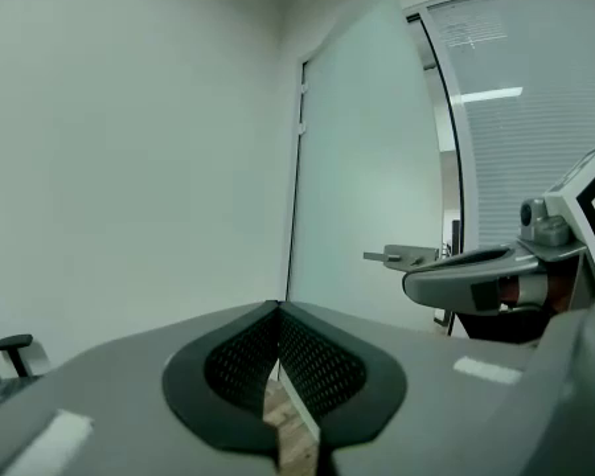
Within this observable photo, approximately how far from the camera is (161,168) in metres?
0.743

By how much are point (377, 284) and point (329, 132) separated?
85.5 cm

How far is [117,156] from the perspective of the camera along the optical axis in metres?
0.590

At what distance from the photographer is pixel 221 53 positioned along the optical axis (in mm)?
864

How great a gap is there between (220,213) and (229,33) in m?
1.243

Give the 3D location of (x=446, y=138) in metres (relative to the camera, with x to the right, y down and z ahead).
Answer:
(0.654, -0.405, 0.698)

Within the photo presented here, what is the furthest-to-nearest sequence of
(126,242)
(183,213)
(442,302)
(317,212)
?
(317,212), (183,213), (126,242), (442,302)

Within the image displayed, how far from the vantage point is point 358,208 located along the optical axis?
971 mm

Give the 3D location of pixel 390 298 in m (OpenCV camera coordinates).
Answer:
(0.424, 0.279, 0.877)

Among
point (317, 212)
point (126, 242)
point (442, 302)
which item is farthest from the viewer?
point (317, 212)

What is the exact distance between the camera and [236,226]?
1.055 metres

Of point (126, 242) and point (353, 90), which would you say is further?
point (353, 90)

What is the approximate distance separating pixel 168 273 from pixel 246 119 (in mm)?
966

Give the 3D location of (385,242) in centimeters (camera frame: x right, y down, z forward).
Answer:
(40.4, 2.7, 89.5)

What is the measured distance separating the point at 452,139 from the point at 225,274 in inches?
49.68

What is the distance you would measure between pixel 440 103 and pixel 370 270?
841mm

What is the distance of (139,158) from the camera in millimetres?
662

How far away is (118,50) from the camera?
17.94 inches

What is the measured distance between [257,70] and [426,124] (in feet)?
3.717

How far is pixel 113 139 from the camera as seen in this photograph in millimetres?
562

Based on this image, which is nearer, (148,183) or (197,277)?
(148,183)

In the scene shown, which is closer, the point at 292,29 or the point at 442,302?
the point at 442,302

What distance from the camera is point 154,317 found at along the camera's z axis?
775mm
